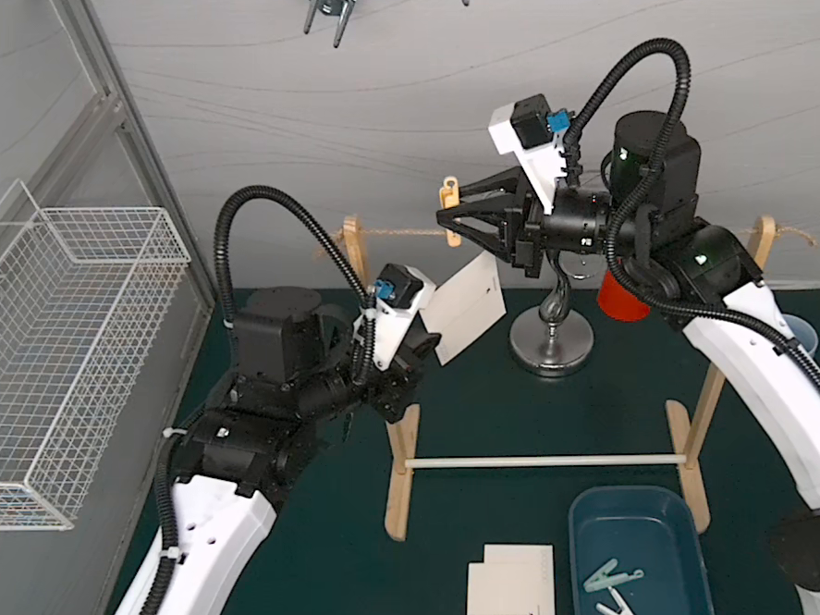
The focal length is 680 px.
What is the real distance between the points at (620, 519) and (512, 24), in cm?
68.5
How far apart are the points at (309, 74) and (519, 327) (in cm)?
50.6
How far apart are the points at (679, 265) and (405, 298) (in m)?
0.23
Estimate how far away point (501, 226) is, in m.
0.59
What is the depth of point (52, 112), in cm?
84.4
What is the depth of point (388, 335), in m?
0.61
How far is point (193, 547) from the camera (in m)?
0.45
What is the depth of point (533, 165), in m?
0.57
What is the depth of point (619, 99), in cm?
97.7
